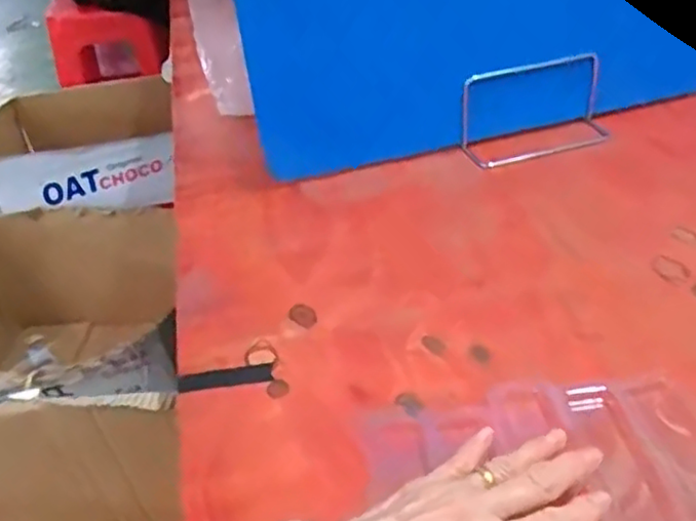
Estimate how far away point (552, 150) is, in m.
0.657
